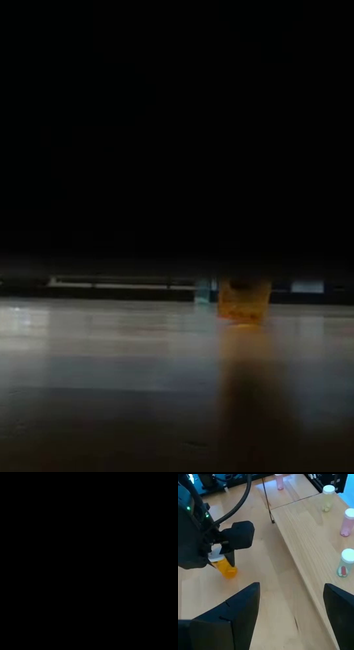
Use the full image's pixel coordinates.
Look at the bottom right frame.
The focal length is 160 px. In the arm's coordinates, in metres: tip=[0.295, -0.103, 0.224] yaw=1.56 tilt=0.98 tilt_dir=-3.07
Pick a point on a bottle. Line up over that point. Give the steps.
Bottle: at (225, 567)
Going straight down, the gripper lands at: (298, 646)
Gap right in the picture ≈ -0.150 m
Gap up in the picture ≈ 0.152 m
Picture right, in the arm's axes = (cos(yaw), sin(yaw)) = (cos(1.56), sin(1.56)) = (0.011, 1.000)
Picture up, in the arm's axes = (-sin(yaw), cos(yaw)) = (-1.000, 0.011)
Move = gap right × picture right + gap up × picture up = -0.150 × (0.011, 1.000) + 0.152 × (-1.000, 0.011) = (-0.154, -0.148) m
Target = tip + move = (0.295, -0.103) + (-0.154, -0.148) = (0.141, -0.251) m
Distance to move = √((-0.154)² + (-0.148)²) = 0.214 m
Already lined up (within 0.02 m)? 0.214 ≥ 0.02, so no
